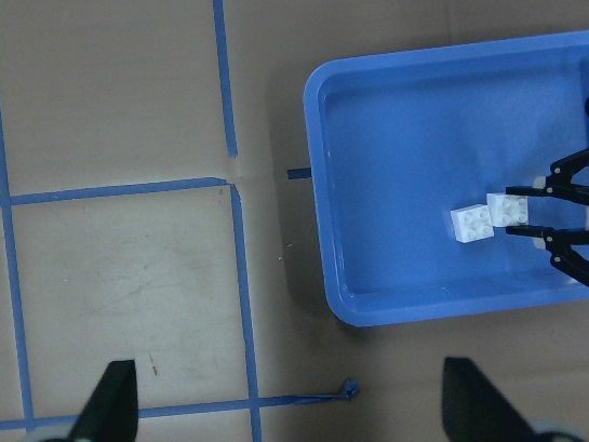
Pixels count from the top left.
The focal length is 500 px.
Tell me if the block at pixel <472, 219> would slide into a 79 mm opening without touching the sides. yep
